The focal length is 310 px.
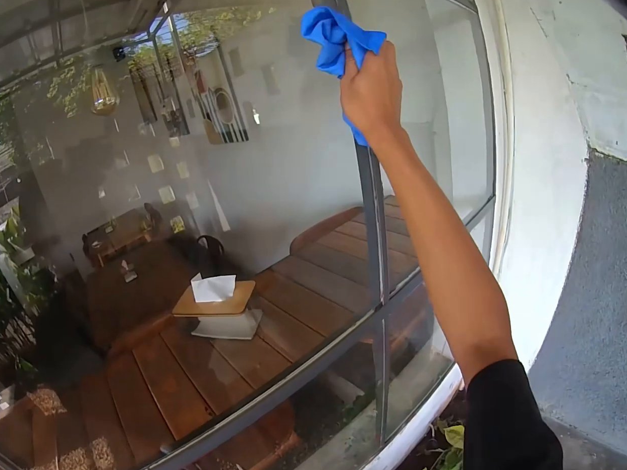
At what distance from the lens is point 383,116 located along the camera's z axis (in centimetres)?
31.3

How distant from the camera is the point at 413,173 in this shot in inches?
11.99

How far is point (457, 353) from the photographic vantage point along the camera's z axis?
27.9cm

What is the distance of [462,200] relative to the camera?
0.92m

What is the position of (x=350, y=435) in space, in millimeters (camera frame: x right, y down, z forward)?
(139, 639, 844)

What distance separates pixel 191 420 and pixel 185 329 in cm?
29.5

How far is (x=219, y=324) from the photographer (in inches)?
27.74

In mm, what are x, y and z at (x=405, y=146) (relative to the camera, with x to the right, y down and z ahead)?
(101, -96, 315)

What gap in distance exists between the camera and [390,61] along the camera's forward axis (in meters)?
0.31

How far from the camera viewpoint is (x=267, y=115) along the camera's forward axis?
1.91 metres

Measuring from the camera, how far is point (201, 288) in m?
0.70

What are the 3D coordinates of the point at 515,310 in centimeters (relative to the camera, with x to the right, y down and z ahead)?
(90.0, 30.2, 112.4)

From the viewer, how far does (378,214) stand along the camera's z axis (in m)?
0.46

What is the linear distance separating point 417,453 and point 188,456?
122.6cm
